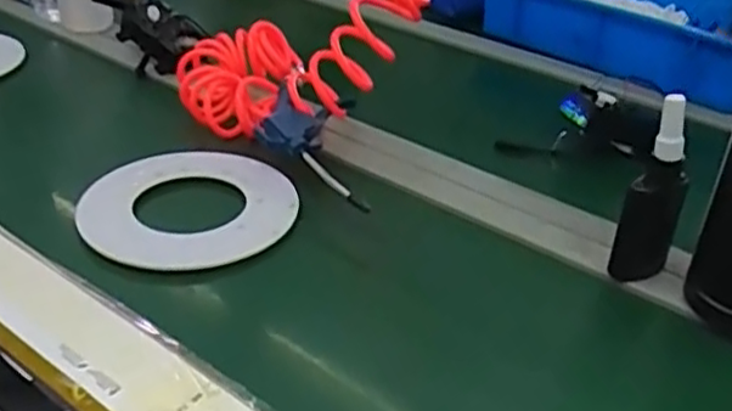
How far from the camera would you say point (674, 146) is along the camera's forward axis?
0.587 metres

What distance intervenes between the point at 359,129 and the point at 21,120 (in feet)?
1.454

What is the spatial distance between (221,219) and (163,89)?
332 mm

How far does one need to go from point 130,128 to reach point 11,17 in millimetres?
351

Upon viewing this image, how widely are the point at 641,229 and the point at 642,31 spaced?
0.431 metres

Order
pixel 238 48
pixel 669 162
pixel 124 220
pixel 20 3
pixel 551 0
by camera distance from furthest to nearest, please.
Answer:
pixel 20 3 > pixel 551 0 > pixel 238 48 > pixel 124 220 > pixel 669 162

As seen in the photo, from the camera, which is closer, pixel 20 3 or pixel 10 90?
pixel 10 90

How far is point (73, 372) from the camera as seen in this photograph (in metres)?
0.520

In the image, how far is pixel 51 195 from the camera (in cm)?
101.2

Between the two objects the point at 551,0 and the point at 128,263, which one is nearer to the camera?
the point at 128,263

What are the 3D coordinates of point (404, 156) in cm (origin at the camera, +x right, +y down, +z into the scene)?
(4.0, -5.1, 80.6)

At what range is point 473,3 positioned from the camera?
1147 millimetres

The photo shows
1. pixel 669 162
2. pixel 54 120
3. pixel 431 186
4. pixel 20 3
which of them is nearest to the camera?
pixel 669 162

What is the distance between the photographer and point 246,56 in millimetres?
879

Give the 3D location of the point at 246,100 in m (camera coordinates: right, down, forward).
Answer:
(-0.130, -0.114, 0.839)

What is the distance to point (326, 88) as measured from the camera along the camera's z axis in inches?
32.48

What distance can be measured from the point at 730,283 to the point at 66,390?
0.485 metres

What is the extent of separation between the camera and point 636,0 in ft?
3.853

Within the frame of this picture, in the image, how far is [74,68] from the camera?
0.945m

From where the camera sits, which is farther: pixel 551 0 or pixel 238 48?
pixel 551 0

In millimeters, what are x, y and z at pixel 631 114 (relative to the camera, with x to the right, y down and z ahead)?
(284, -97, 825)

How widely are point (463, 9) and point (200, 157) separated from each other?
554 mm

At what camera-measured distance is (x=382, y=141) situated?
2.668 ft
